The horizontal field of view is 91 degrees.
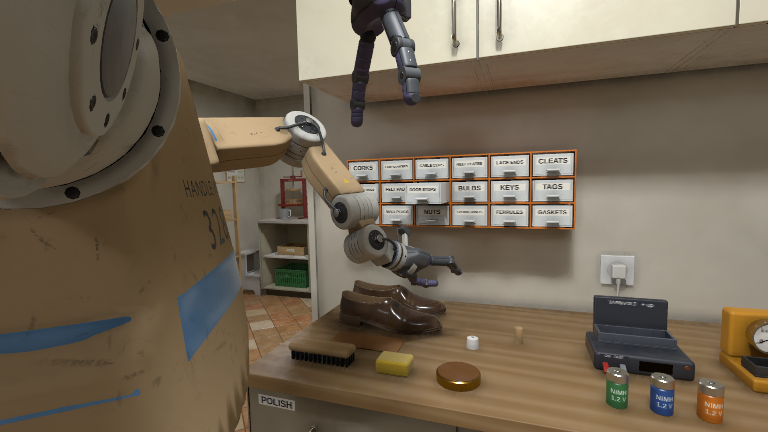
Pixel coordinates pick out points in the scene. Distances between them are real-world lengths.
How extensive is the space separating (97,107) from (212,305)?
187mm

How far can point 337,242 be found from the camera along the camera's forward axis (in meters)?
1.37

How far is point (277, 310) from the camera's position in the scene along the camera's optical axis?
13.019 feet

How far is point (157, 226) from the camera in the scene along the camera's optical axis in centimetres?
20.2

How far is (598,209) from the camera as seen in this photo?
108.3cm

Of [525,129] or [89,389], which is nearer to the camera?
[89,389]

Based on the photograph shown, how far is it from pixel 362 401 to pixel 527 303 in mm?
670

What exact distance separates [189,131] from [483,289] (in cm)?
106.9

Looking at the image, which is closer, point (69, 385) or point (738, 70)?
point (69, 385)

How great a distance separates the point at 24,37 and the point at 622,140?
122.9cm

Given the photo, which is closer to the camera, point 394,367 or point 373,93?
point 394,367

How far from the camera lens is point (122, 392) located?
167mm

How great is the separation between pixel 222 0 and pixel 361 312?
1.41 meters

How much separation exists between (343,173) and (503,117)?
616mm

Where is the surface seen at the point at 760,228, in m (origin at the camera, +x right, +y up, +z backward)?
(0.952, -0.032, -0.965)

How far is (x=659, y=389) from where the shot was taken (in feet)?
2.04

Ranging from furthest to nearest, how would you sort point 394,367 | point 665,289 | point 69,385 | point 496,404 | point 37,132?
1. point 665,289
2. point 394,367
3. point 496,404
4. point 69,385
5. point 37,132

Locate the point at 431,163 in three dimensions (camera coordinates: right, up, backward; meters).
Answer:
(0.134, 0.149, -1.080)

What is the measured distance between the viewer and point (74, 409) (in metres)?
0.16

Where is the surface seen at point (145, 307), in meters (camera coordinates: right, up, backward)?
(-0.113, -0.043, -0.181)

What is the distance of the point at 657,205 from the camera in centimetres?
103.5

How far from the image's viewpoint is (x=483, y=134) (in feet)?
3.84

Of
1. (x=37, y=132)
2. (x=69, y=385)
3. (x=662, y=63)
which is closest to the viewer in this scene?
(x=37, y=132)
